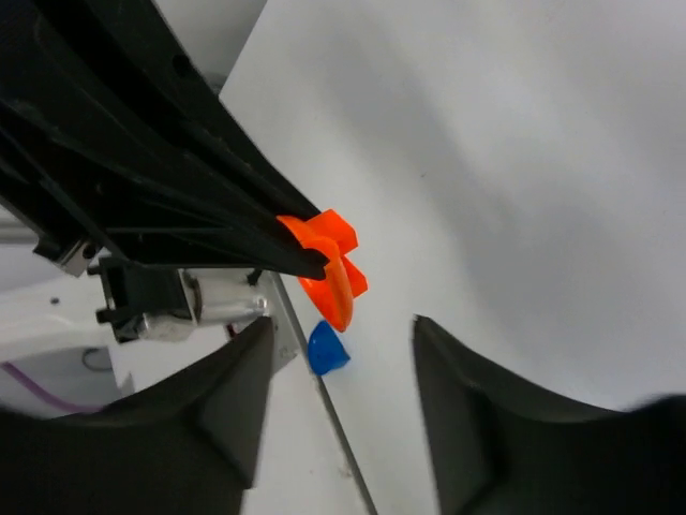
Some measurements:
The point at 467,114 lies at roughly 30.4 centimeters from the camera.
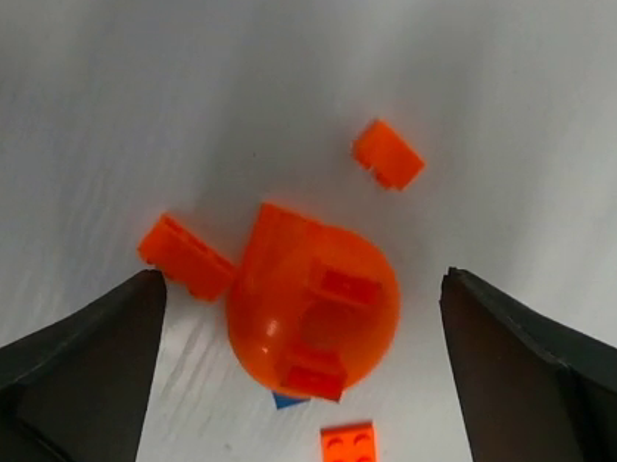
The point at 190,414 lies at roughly 16.6 centimeters from the camera.
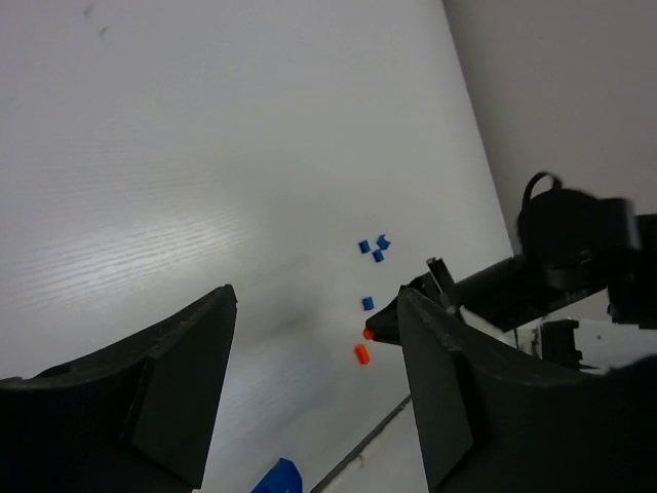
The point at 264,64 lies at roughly 46.3 centimeters from the camera.
